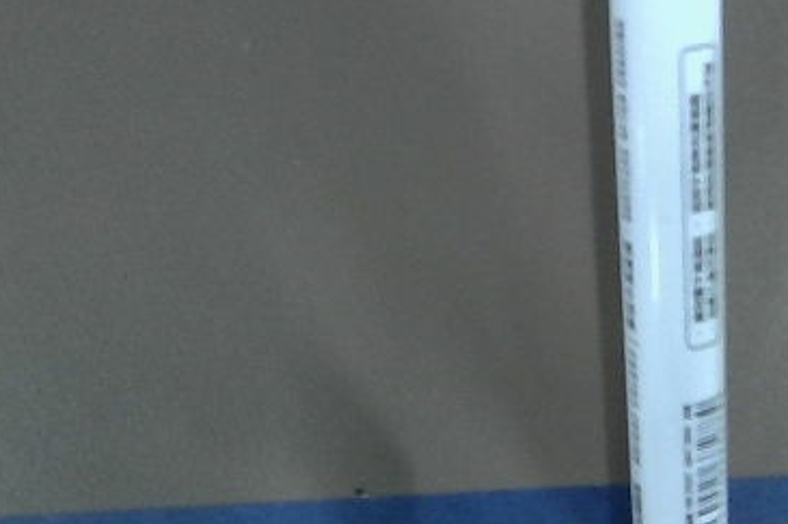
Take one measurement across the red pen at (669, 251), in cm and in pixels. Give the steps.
Real span ≈ 1.5 cm
Edges: (620, 253), (723, 250)
Apparent span = √((723 - 620)² + (253 - 250)²) = 103 px
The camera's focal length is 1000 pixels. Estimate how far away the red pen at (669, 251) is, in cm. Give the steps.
Depth = focal length · real span / apparent span = 1000 · 1.5 / 103 = 14.6 cm
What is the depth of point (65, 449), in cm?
17.6
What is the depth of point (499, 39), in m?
0.151
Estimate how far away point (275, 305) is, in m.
0.166
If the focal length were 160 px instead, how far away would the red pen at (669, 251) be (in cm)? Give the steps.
Depth = focal length · real span / apparent span = 160 · 1.5 / 103 = 2.3 cm
